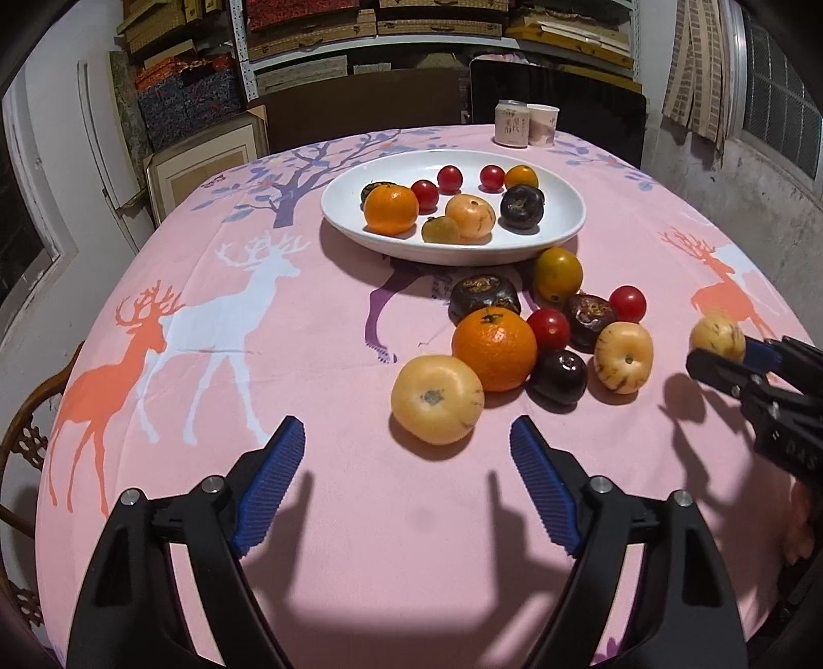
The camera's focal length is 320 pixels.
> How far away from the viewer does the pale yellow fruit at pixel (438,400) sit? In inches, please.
5.3 inches
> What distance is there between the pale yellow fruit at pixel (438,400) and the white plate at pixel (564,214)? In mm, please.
239 millimeters
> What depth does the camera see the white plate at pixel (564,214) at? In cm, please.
26.2 centimeters
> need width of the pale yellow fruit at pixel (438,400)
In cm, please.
4.1 centimeters
